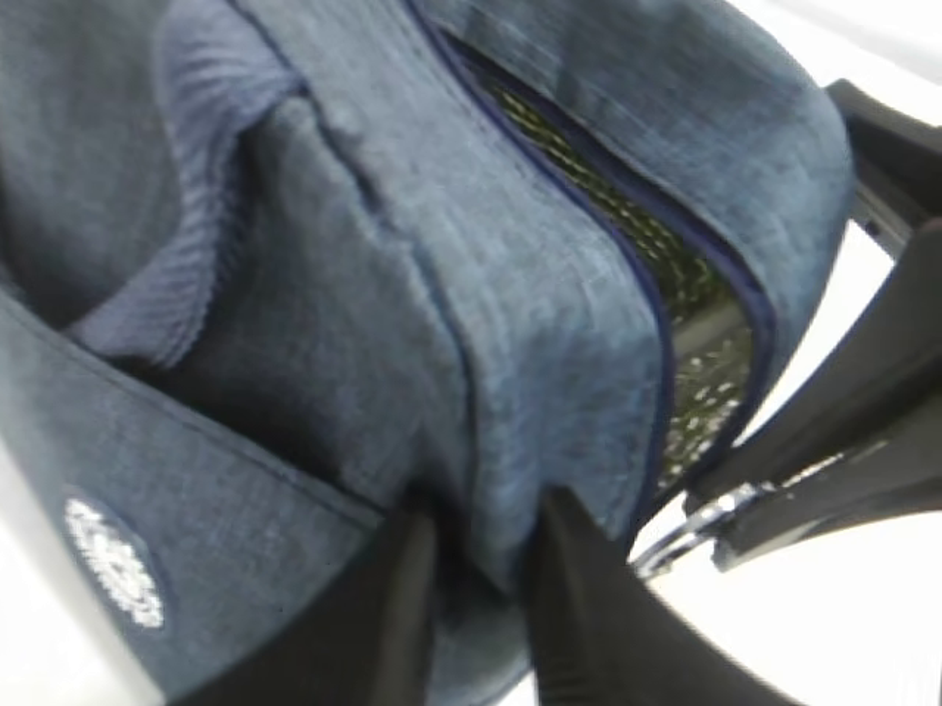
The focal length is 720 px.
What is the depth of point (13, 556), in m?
0.223
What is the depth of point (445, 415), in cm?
9.6
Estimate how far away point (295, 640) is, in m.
0.072
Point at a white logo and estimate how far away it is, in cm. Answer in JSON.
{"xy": [111, 559], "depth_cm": 16.1}
